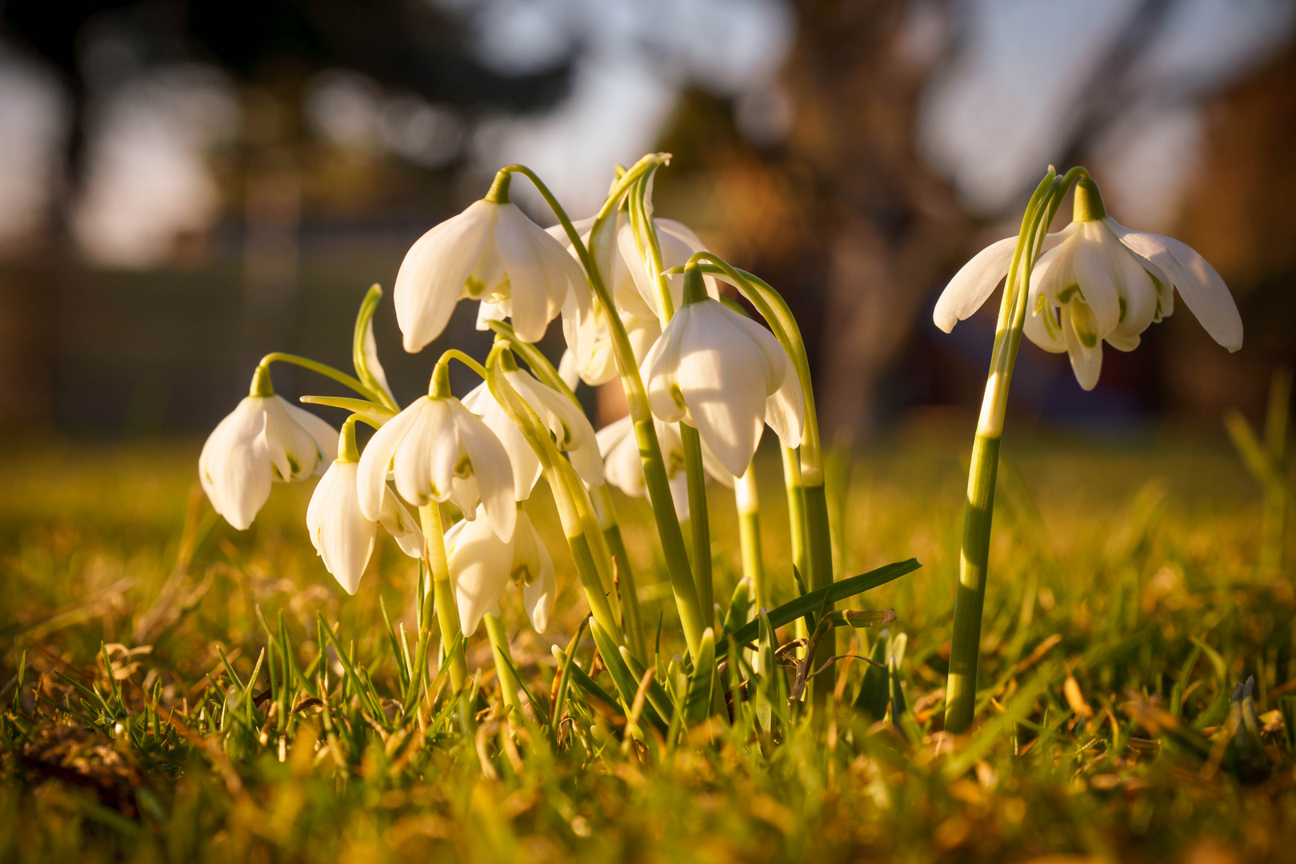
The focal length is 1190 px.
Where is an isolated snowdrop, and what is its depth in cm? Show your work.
Pixel: (1097, 286)
Endpoints: (946, 286), (1226, 289)
Size in pixels = sqrt((1226 - 946)**2 + (289 - 286)**2) = 280 px
Actual size ~ 4.5 cm
Depth = focal length * actual size / size in pixels = 1190 * 4.5 / 280 = 19.1 cm
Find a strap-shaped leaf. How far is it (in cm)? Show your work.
Pixel: (818, 598)
Endpoints: (717, 646), (917, 558)
Size in pixels = sqrt((917 - 717)**2 + (646 - 558)**2) = 219 px
Actual size ~ 3.7 cm
Depth = focal length * actual size / size in pixels = 1190 * 3.7 / 219 = 20.1 cm
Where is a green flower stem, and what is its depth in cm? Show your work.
Pixel: (992, 452)
Endpoints: (945, 728), (1050, 169)
Size in pixels = sqrt((1050 - 945)**2 + (728 - 169)**2) = 569 px
Actual size ~ 9.4 cm
Depth = focal length * actual size / size in pixels = 1190 * 9.4 / 569 = 19.7 cm
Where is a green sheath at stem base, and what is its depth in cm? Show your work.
Pixel: (971, 585)
Endpoints: (955, 732), (986, 437)
Size in pixels = sqrt((986 - 955)**2 + (732 - 437)**2) = 297 px
Actual size ~ 5.0 cm
Depth = focal length * actual size / size in pixels = 1190 * 5.0 / 297 = 20.0 cm
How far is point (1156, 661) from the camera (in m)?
0.27
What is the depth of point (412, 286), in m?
0.18
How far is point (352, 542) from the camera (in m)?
0.19
